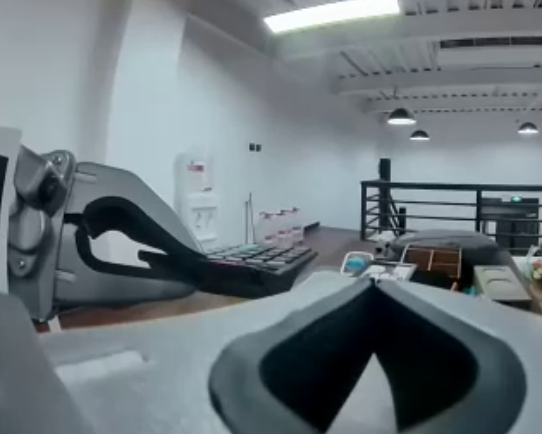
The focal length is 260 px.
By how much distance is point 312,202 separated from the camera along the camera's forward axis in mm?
4494

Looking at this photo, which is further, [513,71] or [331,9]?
[513,71]

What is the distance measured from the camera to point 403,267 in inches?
27.91

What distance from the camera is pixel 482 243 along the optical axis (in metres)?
0.723

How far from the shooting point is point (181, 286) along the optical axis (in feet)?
0.669

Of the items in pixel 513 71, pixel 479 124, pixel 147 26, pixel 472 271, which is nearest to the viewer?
pixel 472 271

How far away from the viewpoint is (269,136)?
139.10 inches

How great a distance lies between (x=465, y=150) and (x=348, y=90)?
2.811m

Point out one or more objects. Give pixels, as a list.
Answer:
- calculator (248,259)

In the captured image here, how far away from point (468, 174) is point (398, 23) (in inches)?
145.45

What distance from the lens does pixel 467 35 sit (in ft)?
5.555

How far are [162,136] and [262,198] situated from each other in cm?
166.5

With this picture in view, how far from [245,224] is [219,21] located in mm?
2391

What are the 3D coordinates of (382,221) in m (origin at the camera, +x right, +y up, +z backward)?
(1.773, -0.122, -3.979)

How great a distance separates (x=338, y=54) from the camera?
341.0 cm

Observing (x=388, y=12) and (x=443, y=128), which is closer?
(x=388, y=12)

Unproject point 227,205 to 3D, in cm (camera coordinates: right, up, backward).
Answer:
(-50.7, 12.5, -324.1)

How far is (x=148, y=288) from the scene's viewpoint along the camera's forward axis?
19.4 cm
